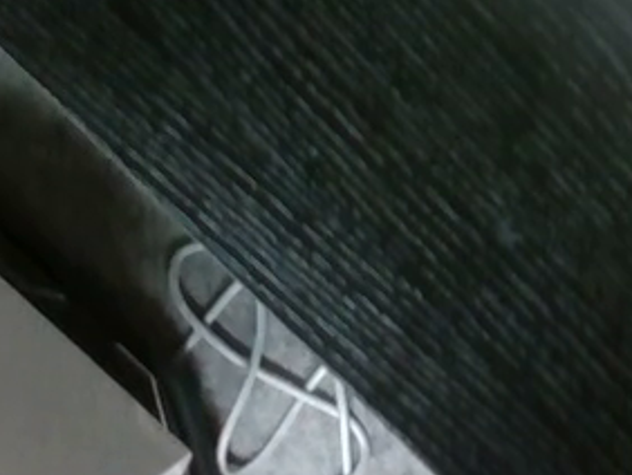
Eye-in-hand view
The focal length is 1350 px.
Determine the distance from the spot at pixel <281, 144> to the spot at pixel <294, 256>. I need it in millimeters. 33 millimeters
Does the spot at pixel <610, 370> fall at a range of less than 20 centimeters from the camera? no
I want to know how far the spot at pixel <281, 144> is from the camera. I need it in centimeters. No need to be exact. 39 centimeters
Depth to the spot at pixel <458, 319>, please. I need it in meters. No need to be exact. 0.39 meters
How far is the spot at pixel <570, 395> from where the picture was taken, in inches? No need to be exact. 16 inches
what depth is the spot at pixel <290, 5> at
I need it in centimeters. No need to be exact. 39 centimeters
